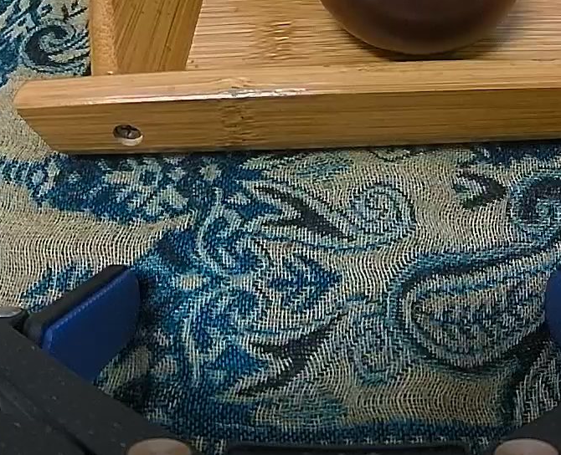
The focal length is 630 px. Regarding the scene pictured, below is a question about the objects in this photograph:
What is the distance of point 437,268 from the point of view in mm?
152

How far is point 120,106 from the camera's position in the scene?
15.8 centimetres

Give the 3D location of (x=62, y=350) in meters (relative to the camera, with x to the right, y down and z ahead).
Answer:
(-0.038, 0.022, 0.104)

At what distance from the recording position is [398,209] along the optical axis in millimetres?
162

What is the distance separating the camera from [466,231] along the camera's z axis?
15.8cm

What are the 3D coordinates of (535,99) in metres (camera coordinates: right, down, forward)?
(0.066, -0.032, 0.150)

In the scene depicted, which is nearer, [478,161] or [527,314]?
[527,314]

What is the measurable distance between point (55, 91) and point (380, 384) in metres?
0.11

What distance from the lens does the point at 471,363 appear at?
5.50 inches

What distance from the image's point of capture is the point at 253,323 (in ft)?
0.49

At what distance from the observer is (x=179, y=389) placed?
144 mm

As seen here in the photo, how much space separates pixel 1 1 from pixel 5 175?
0.11m

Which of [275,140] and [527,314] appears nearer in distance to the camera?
[527,314]

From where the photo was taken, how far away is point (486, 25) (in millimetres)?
165

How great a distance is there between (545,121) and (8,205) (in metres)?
0.16

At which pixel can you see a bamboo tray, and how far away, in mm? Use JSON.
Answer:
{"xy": [517, 107], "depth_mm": 153}

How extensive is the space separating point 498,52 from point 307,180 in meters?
0.07
